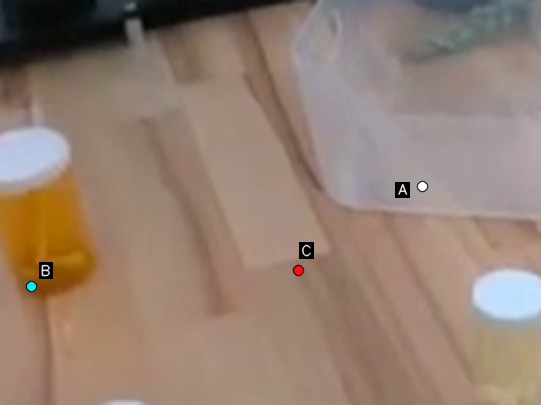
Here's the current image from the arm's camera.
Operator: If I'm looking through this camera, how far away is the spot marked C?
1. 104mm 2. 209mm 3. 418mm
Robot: 3.
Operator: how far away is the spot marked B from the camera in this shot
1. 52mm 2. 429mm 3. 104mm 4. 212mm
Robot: 2.
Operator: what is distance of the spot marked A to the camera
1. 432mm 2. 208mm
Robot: 1.
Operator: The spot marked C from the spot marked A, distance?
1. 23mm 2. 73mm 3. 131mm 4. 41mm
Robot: 2.
